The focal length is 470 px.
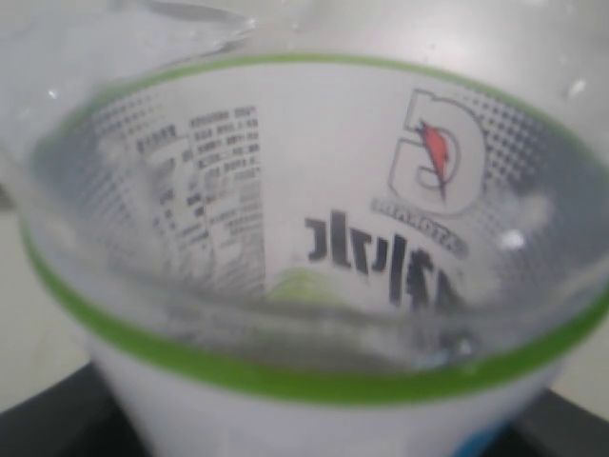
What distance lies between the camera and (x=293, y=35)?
37.5 centimetres

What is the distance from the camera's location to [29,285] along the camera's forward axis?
216mm

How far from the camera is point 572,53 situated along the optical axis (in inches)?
14.24

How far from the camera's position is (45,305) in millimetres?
208

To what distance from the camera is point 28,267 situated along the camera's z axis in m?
0.224

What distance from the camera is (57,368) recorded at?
187 millimetres

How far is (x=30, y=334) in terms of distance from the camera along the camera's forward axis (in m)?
0.198

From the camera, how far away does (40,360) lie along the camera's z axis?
0.189 meters

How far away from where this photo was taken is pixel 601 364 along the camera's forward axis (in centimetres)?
18.8
